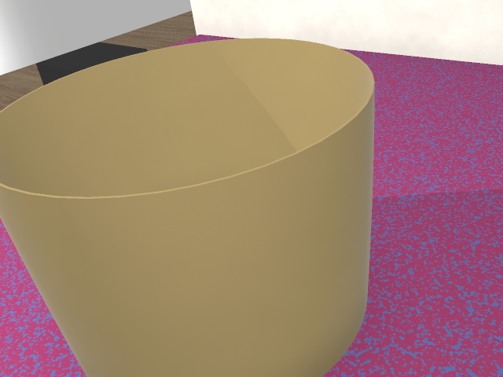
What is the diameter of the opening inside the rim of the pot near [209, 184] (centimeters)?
Around 21.2 centimetres.
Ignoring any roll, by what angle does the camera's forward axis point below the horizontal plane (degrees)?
Around 31 degrees.
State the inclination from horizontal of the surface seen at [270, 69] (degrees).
Around 89 degrees.
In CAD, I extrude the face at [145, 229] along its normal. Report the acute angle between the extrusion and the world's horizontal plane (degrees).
Around 1 degree.
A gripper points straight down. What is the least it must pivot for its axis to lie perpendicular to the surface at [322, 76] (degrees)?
Around 89 degrees.
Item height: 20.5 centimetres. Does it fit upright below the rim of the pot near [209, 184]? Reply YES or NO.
NO.
